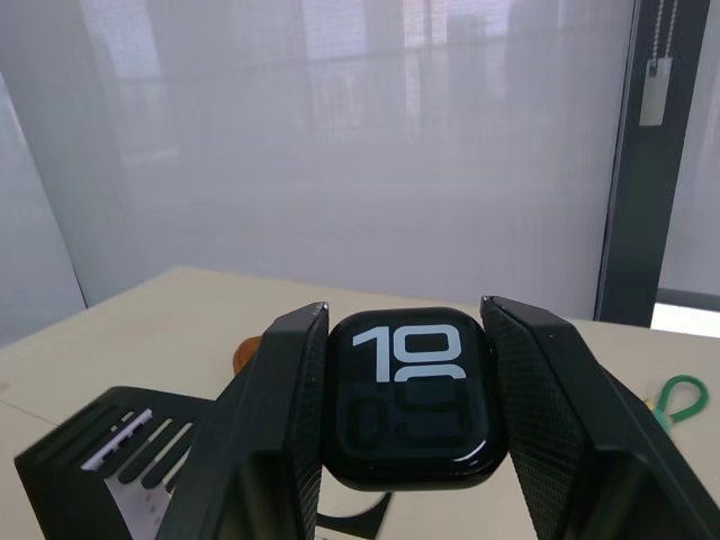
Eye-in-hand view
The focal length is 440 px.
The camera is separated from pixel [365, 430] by 3.1 inches.
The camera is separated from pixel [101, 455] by 6.1 inches.
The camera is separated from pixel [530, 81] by 27.3 inches.
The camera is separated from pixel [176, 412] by 6.8 inches.
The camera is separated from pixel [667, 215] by 23.9 inches.
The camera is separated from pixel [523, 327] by 3.0 inches.
